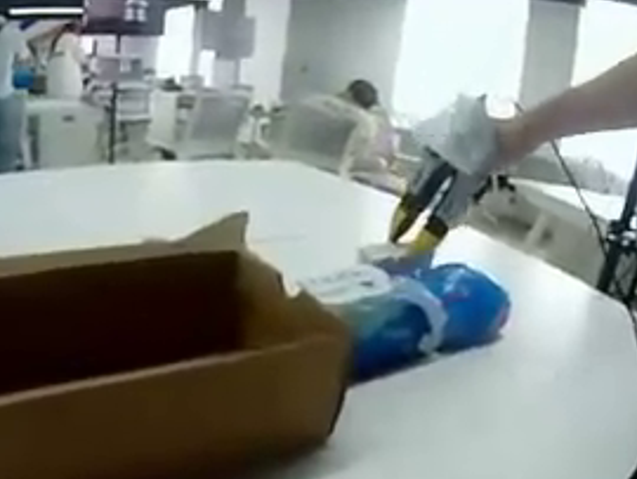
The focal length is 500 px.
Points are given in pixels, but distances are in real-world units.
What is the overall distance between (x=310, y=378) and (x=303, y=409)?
2.4 centimetres

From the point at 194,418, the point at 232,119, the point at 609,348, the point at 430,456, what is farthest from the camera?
the point at 232,119

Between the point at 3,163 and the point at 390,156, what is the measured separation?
2629 mm

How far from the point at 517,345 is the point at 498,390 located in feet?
0.410

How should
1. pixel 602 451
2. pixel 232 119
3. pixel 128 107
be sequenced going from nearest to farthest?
pixel 602 451 < pixel 232 119 < pixel 128 107

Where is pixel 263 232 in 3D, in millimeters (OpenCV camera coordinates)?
(-85, -11, 774)

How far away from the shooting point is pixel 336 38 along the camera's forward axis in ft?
20.747

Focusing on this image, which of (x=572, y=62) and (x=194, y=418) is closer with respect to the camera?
(x=194, y=418)

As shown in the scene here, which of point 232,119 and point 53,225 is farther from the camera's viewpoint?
point 232,119

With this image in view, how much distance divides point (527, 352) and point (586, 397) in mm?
93

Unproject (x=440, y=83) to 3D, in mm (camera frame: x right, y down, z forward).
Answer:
(1412, -1797, 5418)

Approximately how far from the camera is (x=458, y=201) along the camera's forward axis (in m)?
0.553

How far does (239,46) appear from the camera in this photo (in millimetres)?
3879

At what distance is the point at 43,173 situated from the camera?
997 mm

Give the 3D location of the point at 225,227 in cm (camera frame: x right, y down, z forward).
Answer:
(-8.6, -1.2, 46.0)

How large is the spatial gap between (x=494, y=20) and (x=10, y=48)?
4.668m

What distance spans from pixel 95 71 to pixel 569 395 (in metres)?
3.633

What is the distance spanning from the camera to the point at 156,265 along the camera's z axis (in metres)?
0.379

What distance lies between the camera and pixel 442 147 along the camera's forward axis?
1.655 feet

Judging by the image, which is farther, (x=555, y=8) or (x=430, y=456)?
(x=555, y=8)

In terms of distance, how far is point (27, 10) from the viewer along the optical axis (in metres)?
5.239

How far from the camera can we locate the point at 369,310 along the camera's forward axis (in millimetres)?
423

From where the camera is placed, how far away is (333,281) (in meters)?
0.447
